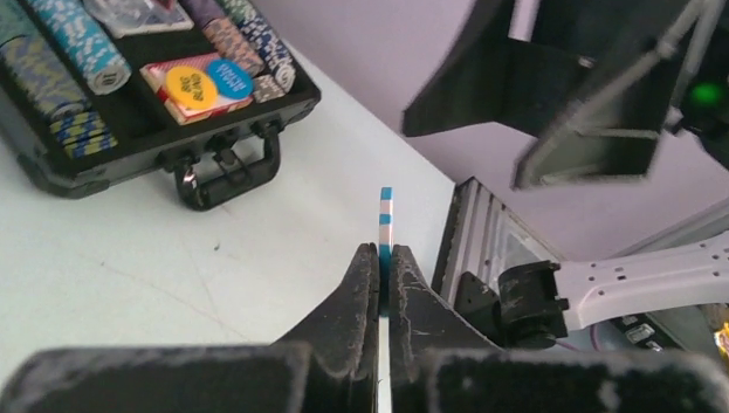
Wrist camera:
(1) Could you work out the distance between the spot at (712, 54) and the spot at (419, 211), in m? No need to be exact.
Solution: approx 0.46m
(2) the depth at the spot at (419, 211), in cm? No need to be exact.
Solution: Approximately 73cm.
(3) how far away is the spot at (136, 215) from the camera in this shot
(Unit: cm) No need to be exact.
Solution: 47cm from the camera.
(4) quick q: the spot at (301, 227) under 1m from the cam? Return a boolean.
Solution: True
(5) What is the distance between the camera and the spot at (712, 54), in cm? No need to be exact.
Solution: Somewhere near 29cm.
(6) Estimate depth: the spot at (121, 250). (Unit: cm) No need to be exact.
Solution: About 44cm from the camera.
